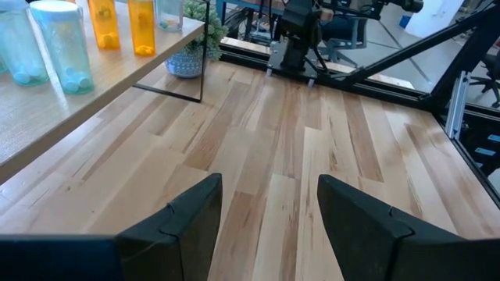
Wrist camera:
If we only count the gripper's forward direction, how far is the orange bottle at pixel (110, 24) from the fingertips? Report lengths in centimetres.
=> Around 18.8 centimeters
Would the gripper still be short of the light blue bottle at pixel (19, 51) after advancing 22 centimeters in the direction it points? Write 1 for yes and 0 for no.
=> 0
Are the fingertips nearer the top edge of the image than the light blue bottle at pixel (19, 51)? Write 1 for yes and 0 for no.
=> 0
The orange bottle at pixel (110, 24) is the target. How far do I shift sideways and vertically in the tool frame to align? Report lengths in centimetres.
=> 15.7 centimeters to the left, then 8.2 centimeters up
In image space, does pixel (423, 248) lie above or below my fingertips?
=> Below
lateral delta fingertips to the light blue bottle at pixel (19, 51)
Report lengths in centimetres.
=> 18.3 centimeters to the left
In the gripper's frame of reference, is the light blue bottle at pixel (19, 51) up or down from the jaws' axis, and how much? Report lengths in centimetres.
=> 5.6 centimeters up
